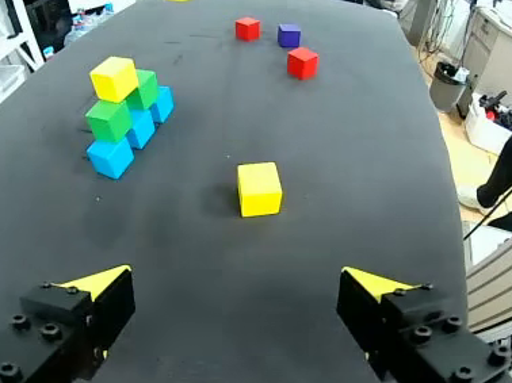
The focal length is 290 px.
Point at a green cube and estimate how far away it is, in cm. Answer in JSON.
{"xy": [109, 119], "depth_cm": 22.7}
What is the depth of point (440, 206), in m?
0.23
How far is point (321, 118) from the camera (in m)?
0.31
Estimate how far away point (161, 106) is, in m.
0.30
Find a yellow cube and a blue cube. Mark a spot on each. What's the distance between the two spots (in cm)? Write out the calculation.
Yellow cube: pixel (259, 187), depth ~ 21.1 cm
Blue cube: pixel (109, 157), depth ~ 23.8 cm
Difference across the image ~ 13.3 cm
Depth difference = 23.8 - 21.1 = 2.7 cm
Straight-line distance = sqrt(difference across the image**2 + depth difference**2) = sqrt(13.3**2 + 2.7**2) = 13.6 cm
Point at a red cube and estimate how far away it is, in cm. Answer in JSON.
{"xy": [301, 58], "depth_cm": 34.2}
